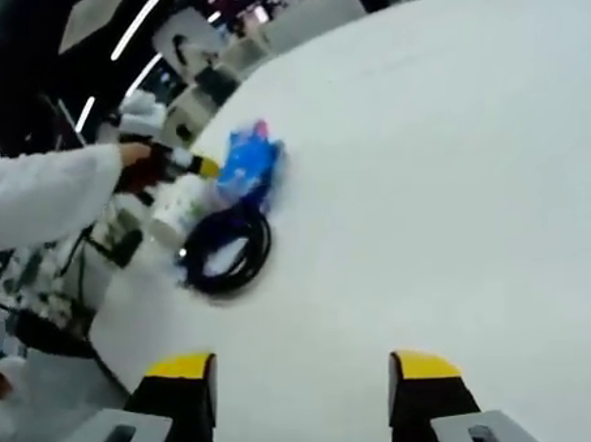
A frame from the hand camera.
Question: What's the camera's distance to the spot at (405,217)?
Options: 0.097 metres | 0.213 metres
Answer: 0.213 metres

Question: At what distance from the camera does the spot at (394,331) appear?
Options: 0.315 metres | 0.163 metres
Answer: 0.163 metres

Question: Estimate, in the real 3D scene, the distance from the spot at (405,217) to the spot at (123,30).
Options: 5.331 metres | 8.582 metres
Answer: 5.331 metres

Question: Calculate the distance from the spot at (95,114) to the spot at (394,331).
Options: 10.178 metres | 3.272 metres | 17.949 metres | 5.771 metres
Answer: 5.771 metres

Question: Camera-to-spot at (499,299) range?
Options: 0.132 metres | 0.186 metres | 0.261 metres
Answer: 0.132 metres

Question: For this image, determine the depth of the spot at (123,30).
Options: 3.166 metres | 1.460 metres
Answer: 3.166 metres

